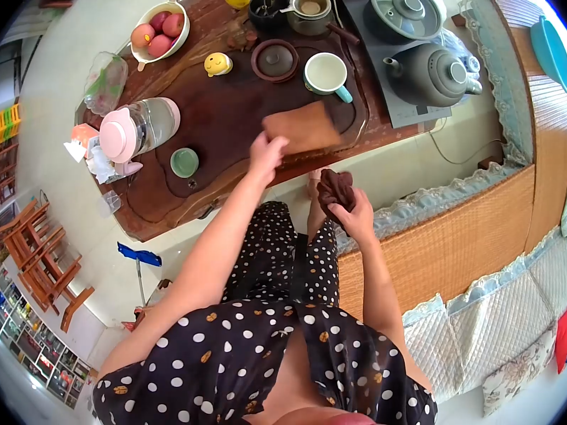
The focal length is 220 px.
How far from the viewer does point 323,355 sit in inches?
7.47

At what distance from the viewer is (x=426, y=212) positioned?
78.2 cm

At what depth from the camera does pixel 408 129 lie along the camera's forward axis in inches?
19.84

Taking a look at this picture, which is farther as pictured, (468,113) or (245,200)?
(468,113)

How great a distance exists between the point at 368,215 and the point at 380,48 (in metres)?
0.41

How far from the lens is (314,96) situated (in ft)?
1.49

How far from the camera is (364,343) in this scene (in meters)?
0.20

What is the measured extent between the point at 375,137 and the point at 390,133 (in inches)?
1.81

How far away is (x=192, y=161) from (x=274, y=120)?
0.804 feet

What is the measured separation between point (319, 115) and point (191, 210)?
1.490 ft

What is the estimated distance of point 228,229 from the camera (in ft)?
1.12

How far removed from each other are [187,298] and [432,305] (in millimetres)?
1178

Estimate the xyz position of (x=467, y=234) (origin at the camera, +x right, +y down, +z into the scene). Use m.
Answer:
(0.784, 0.090, 0.671)

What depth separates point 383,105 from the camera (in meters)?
0.53

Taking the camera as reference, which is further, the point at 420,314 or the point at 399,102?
the point at 420,314

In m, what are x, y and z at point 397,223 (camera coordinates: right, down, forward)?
(0.479, 0.044, 0.821)

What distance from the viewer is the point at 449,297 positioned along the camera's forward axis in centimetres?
83.2

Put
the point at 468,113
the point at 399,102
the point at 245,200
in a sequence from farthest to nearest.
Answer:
the point at 468,113, the point at 399,102, the point at 245,200

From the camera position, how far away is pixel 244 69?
0.44 metres

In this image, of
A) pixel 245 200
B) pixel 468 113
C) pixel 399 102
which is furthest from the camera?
pixel 468 113

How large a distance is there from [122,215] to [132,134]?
0.58 metres

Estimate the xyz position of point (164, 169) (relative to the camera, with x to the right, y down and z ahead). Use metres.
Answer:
(-0.350, -0.126, 0.562)
